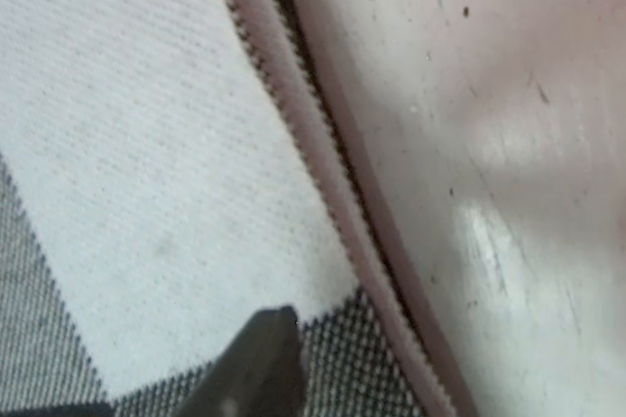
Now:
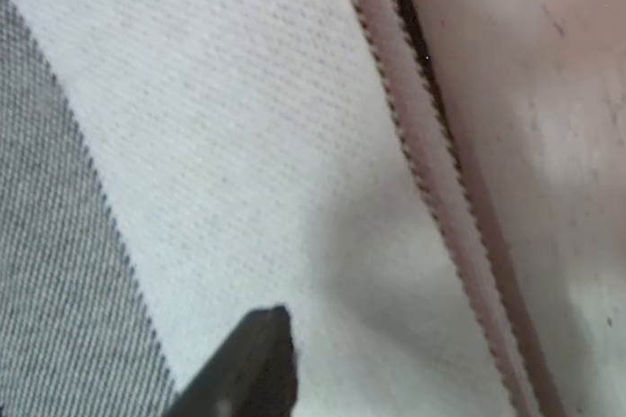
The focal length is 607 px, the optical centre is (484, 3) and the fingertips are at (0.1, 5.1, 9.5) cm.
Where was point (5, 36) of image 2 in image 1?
out of view
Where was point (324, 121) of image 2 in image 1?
[170, 17]
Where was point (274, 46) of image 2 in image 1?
out of view
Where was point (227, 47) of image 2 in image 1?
out of view
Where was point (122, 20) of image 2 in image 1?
out of view
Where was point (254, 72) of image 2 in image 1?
out of view
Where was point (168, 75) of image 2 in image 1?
out of view
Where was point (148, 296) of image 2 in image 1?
[30, 212]
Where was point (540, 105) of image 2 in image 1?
out of view
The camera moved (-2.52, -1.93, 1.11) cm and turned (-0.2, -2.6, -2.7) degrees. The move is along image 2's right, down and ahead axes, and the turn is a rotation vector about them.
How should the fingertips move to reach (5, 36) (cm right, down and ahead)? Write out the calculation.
Same point in image 1: out of view, so can't triangulate
Estimated depth ≈ 12.4 cm
Right of the camera = (x - centre x) * depth / focal length = (5 - 484) * 12.4 / 607 = -9.8 cm
Down from the camera = (y - centre y) * depth / focal length = (36 - 3) * 12.4 / 607 = 0.7 cm
From the fingertips = (right, down, depth) - fingertips = (-9.8, 0.7, 12.4) - (0.1, 5.1, 9.5) = (-9.9, -4.4, 2.9) cm
Would closing now pinch that exact spot? no
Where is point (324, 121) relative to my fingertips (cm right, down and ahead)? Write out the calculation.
Same point in image 1: (170, 17)
Lens distortion: small
Without the rotation = (170, 17) rotated by (0.2, 2.6, 2.7) degrees = (204, 1)
Disparity in x = 204 - 324 = -120 px
Pixels from centre = 204 - 484 = -280 px
Depth = (focal length * move right - pixels from centre * move ahead) / disparity = (607 * (-2.52) - (-280) * 1.11) / (-120) = (-1529.64 - (-310.8)) / (-120) = -1218.84 / (-120) = 10.2 cm
Right of the camera = (x - centre x) * depth / focal length = (324 - 484) * 10.2 / 607 = -2.7 cm
Down from the camera = (y - centre y) * depth / focal length = (121 - 3) * 10.2 / 607 = 2.0 cm
From the fingertips = (right, down, depth) - fingertips = (-2.7, 2.0, 10.2) - (0.1, 5.1, 9.5) = (-2.8, -3.1, 0.7) cm
Would closing now pinch that exact spot? no
